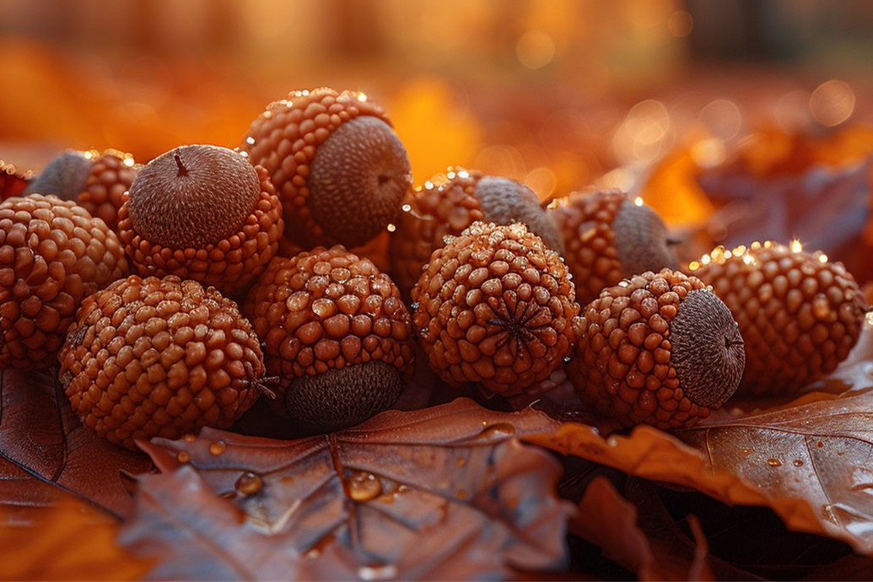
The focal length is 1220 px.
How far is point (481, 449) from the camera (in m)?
0.131
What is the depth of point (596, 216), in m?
0.166
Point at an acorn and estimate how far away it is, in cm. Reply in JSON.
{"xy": [159, 361], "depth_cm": 13.4}
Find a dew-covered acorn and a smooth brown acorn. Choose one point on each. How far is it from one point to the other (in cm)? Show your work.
Dew-covered acorn: at (331, 336), depth ~ 14.0 cm
Smooth brown acorn: at (29, 277), depth ~ 14.1 cm
Gap across the image ~ 3.6 cm
Depth gap = 14.1 - 14.0 = 0.1 cm
Distance = sqrt(gap across the image**2 + depth gap**2) = sqrt(3.6**2 + 0.1**2) = 3.6 cm
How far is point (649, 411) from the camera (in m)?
0.142
